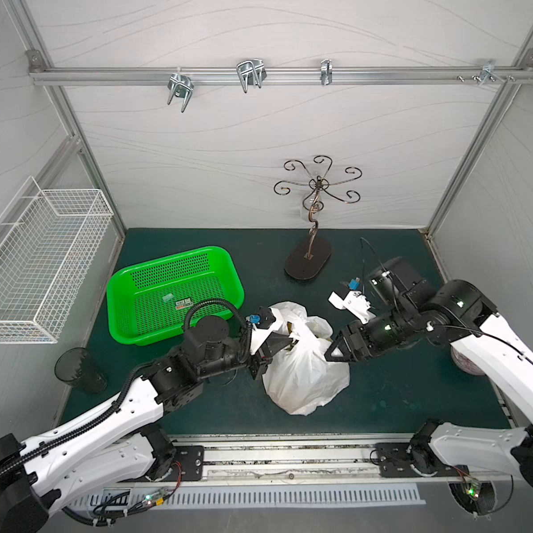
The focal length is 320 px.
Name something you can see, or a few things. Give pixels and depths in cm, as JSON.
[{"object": "bronze scroll hanger stand", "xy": [309, 257], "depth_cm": 113.1}]
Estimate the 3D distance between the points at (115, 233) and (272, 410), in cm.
85.9
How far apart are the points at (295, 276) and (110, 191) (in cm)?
69.6
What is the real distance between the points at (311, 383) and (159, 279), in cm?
61.3
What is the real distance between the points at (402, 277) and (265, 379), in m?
0.446
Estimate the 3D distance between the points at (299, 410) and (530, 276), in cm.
66.6
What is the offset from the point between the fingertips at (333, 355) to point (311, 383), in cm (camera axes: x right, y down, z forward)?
-3.8, 7.0, 4.1
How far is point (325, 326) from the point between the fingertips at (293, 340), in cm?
9.4
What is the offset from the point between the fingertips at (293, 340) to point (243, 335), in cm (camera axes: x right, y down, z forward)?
-10.3, -1.5, -1.4
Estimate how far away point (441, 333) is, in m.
0.446
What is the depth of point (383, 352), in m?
0.571
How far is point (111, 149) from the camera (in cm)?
99.5
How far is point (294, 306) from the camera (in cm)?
73.0
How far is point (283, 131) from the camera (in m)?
0.964
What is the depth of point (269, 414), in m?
0.823
